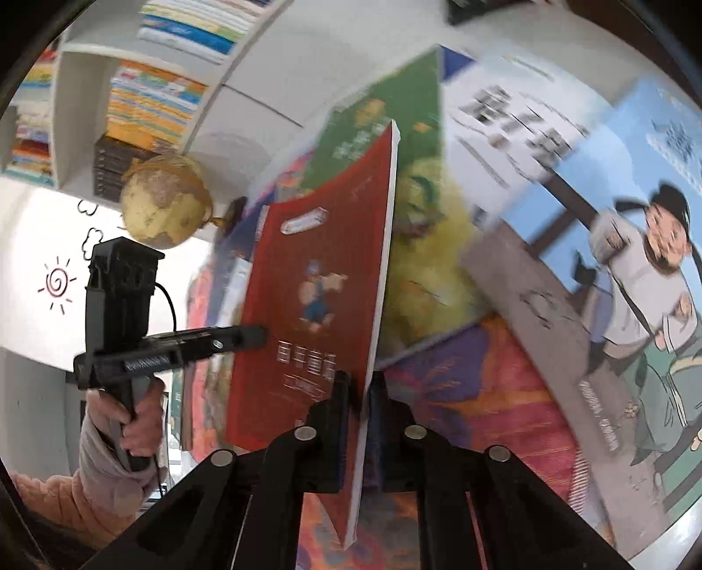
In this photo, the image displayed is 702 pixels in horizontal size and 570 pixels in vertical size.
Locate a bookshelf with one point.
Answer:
(145,87)

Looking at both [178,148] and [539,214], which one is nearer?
[539,214]

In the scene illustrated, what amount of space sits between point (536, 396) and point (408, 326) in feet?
0.227

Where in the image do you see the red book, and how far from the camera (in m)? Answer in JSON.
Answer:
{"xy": [316, 280], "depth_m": 0.176}

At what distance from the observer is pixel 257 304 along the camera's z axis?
0.694ft

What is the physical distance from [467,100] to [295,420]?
0.237 m

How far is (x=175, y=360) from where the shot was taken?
6.03 inches

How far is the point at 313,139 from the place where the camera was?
1.081 feet

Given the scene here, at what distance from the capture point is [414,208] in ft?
0.452

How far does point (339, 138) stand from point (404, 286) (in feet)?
0.620

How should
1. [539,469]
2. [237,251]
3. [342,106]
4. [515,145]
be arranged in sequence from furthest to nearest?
[237,251]
[342,106]
[515,145]
[539,469]

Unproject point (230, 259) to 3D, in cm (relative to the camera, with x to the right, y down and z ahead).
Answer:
(-19.5, -8.0, 39.0)

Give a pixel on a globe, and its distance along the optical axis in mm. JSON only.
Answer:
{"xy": [165, 201], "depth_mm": 345}

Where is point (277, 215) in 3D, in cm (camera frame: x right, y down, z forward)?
(-6.8, -8.6, 22.6)

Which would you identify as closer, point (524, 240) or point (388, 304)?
point (524, 240)

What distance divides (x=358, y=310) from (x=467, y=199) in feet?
0.271

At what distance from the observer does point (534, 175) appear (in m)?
0.093

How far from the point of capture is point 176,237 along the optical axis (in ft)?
1.335

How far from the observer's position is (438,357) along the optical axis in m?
0.119

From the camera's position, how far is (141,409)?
16.8 cm
